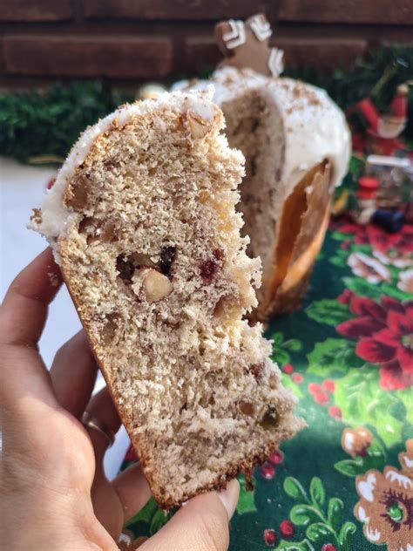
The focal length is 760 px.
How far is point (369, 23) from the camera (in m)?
0.547
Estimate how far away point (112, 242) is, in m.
0.256
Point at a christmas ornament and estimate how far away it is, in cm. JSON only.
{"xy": [382, 124], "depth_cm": 48.4}
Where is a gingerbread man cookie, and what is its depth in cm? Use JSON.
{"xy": [249, 45], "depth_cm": 39.8}
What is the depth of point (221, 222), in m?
0.266
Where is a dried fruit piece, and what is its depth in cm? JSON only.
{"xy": [196, 124], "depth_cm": 25.1}
